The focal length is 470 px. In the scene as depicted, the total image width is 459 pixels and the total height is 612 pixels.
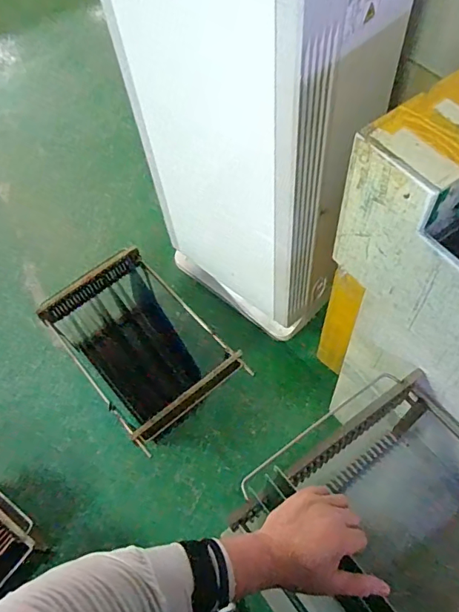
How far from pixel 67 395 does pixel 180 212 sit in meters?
0.78

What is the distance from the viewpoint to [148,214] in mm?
2093

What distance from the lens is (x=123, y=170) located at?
2.19 m

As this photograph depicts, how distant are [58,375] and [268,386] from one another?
0.79 metres

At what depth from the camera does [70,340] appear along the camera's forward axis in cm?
166.0

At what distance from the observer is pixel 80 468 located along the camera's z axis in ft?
5.21

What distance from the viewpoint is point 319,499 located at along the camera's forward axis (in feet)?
1.66

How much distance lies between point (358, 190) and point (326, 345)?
88.7 cm

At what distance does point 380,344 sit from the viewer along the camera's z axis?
92.1 cm

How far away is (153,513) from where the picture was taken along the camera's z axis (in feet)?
4.83

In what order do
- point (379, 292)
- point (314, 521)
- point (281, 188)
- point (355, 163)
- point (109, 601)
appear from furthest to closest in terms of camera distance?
point (281, 188) > point (379, 292) > point (355, 163) > point (314, 521) > point (109, 601)

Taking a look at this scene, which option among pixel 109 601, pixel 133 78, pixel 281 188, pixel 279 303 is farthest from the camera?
pixel 279 303

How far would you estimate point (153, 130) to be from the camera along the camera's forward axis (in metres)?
1.42

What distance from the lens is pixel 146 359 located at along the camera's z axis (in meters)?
1.81

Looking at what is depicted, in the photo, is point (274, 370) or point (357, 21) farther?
point (274, 370)

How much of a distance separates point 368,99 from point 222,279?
84.7 cm

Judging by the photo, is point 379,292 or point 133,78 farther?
point 133,78

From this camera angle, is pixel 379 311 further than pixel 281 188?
No

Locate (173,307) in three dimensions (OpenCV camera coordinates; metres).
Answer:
(-0.212, 0.014, 1.814)

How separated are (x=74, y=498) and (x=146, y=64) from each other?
4.261 feet

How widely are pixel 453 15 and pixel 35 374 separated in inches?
66.11

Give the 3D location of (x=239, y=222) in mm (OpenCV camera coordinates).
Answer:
(37, -273, 1637)

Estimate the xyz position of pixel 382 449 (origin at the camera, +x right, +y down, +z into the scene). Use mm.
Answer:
(329, 310, 978)
